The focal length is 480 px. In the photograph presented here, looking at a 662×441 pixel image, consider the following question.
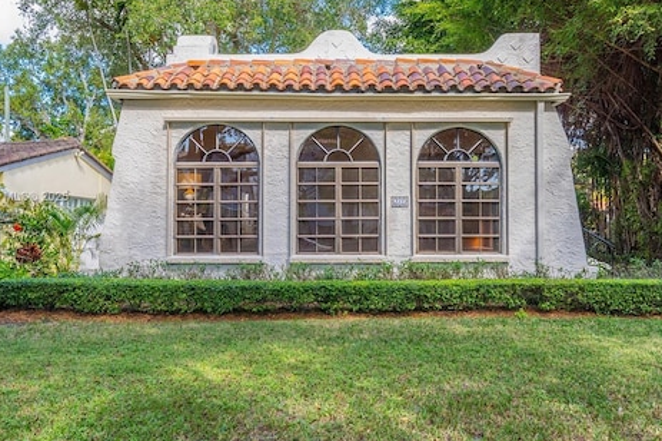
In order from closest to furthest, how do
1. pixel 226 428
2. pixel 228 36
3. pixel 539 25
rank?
pixel 226 428
pixel 539 25
pixel 228 36

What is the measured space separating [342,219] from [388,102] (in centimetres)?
244

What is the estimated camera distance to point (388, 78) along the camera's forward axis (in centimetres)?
906

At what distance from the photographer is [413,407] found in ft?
14.2

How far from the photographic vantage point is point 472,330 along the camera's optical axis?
6.91m

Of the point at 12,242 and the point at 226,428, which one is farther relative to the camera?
the point at 12,242

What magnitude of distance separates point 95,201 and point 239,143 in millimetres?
9230

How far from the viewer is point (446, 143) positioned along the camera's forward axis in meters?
9.27

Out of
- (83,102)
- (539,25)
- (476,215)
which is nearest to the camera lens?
(476,215)

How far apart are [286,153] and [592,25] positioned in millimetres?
8143

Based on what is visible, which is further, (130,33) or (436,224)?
(130,33)

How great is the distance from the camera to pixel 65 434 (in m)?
3.94

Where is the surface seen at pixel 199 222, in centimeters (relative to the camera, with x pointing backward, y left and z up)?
(-937, 256, -3)

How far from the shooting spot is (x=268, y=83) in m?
8.82

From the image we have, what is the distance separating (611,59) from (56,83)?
27707 mm

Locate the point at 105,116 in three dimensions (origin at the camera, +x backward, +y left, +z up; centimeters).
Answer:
(-2801, 1324, 612)

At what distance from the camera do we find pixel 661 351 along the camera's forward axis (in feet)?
19.4

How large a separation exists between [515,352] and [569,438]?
2089 mm

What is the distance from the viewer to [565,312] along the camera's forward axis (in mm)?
7993

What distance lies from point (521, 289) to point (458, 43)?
10500 mm

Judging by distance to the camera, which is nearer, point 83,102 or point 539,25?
point 539,25

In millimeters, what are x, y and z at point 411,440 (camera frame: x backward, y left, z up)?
(-3782, -627, -1705)

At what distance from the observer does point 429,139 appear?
9237 mm
